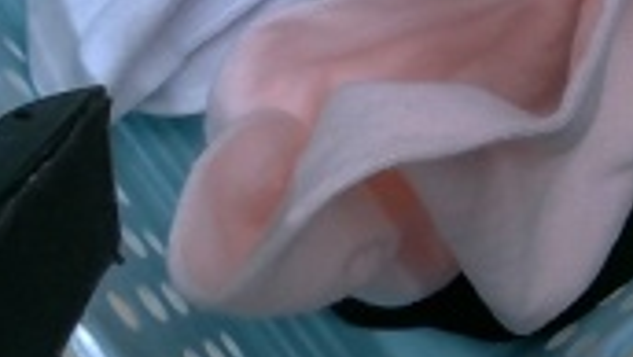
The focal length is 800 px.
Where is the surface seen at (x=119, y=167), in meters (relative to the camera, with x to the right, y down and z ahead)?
(-0.050, -0.003, 0.208)

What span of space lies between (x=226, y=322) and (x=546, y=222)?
0.275ft

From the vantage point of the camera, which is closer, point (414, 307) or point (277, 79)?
point (277, 79)

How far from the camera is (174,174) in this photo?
0.21 metres

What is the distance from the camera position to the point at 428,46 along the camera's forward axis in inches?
6.12

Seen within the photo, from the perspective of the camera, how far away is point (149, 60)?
193 mm

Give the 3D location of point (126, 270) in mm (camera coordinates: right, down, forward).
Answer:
(-36, 17, 159)

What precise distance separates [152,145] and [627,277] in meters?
0.12

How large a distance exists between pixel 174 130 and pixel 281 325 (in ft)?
0.19

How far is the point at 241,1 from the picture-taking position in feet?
0.65

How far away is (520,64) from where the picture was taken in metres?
0.16

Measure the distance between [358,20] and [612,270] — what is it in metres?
0.08

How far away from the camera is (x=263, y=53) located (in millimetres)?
156

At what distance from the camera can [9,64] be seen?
0.605 feet

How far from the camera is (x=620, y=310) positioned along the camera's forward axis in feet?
0.55

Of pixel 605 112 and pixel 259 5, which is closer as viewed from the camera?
pixel 605 112
